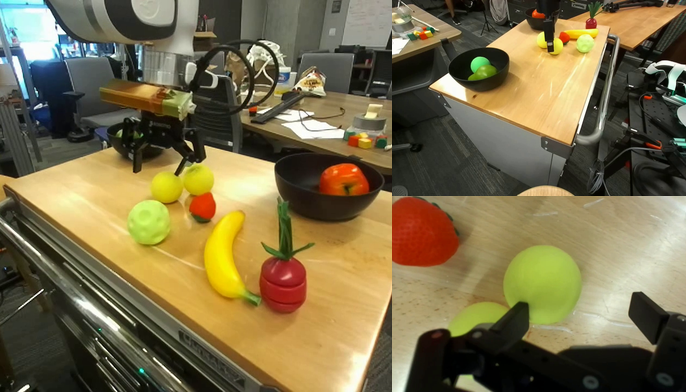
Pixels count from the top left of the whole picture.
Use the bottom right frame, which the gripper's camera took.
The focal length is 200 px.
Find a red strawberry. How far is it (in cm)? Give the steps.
Position in the image: (416, 236)
Endpoints: (394, 262), (440, 208)
Size in the image = sqrt((440 - 394)**2 + (262 - 208)**2) = 71 px
True size ~ 4.7 cm
Depth = focal length * true size / size in the image = 200 * 4.7 / 71 = 13.2 cm
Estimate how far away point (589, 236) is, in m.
0.17
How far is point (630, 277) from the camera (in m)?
0.18
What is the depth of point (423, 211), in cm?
12.8
